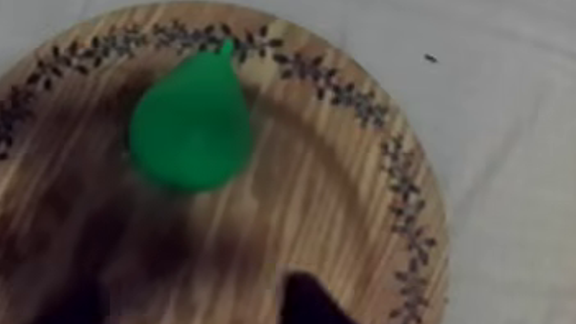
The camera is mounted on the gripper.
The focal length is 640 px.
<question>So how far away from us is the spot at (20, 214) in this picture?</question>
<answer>14 in</answer>
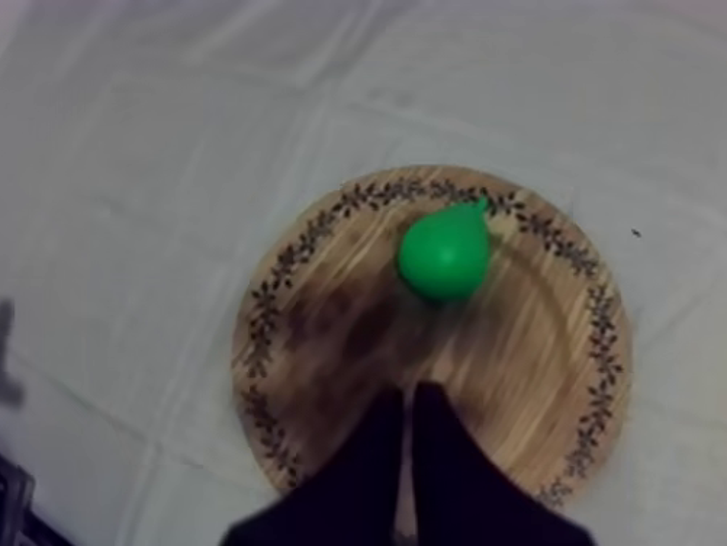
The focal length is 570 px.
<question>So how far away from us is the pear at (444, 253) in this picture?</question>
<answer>15 in</answer>
